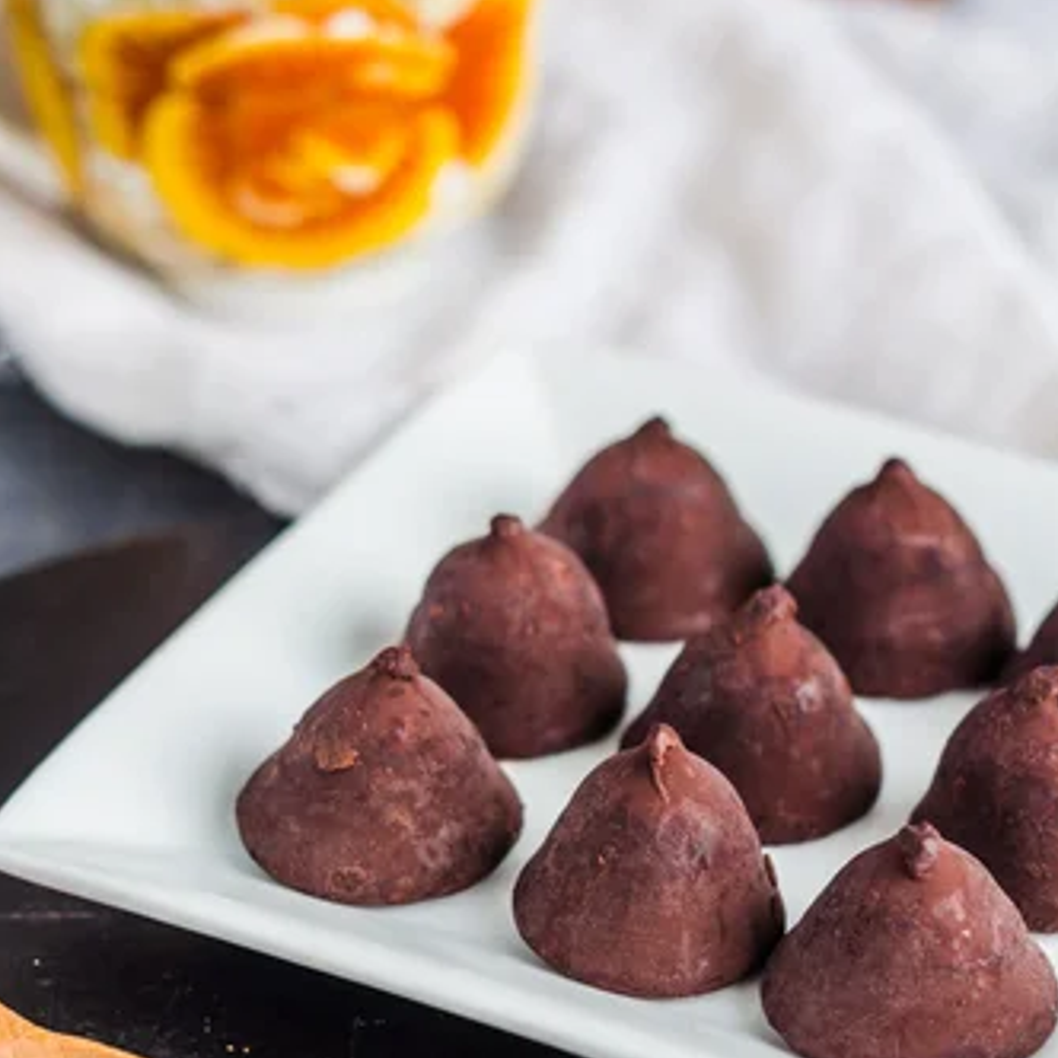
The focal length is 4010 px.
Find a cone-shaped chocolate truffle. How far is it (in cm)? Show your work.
Position in the image: (913, 970)
Edges: (769, 967), (1053, 973)
Size in pixels = sqrt((1053 - 769)**2 + (973 - 967)**2) = 284 px
Physical size ~ 3.1 cm
Depth = focal length * physical size / size in pixels = 4010 * 3.1 / 284 = 43.8 cm
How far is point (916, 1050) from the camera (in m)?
0.436
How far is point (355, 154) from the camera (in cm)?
61.7
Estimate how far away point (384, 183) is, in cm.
62.4
